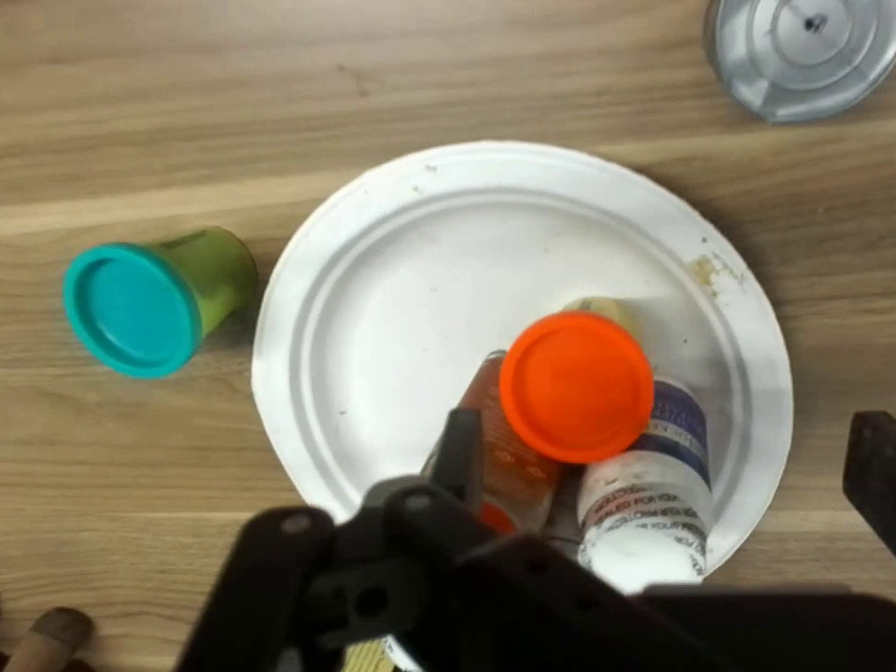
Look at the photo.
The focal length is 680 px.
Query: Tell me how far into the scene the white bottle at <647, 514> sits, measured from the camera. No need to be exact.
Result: ~20 cm
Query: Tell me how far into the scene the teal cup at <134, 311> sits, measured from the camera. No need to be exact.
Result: ~25 cm
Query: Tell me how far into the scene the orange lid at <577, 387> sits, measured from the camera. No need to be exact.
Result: ~22 cm
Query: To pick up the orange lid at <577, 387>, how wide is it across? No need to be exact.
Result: ~5 cm
